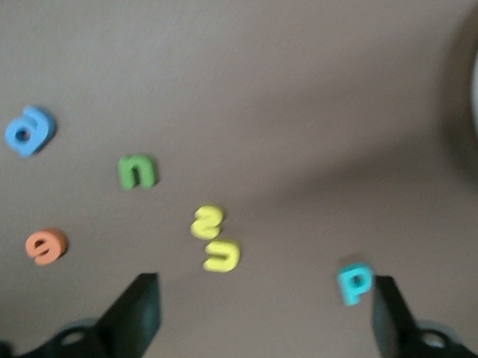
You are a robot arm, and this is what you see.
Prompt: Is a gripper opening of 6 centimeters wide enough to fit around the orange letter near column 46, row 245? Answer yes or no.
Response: yes

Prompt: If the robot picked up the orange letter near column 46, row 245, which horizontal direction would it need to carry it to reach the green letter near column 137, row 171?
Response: right

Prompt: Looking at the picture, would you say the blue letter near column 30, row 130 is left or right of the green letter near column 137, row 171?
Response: left

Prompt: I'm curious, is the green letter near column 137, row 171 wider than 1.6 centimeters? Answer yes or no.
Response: yes

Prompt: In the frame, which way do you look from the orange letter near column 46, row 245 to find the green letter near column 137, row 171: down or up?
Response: up

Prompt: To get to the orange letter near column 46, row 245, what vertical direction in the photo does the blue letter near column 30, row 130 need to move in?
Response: down

